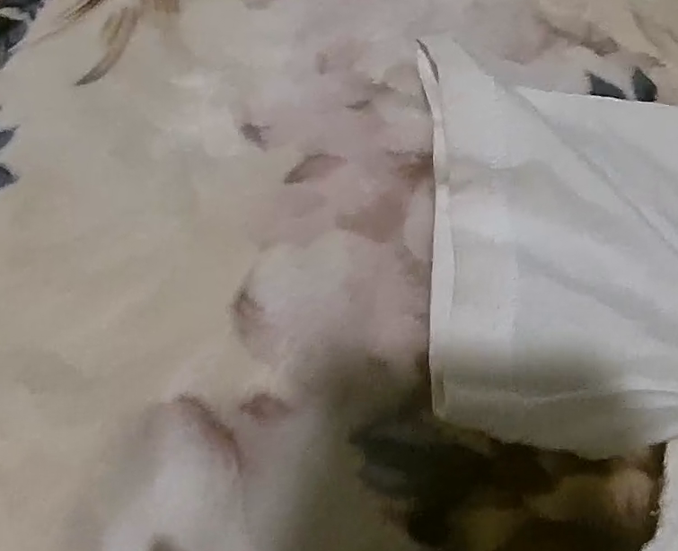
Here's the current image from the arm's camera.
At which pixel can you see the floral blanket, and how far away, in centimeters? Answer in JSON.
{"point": [41, 249], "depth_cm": 16.9}
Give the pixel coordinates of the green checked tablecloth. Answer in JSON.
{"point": null}
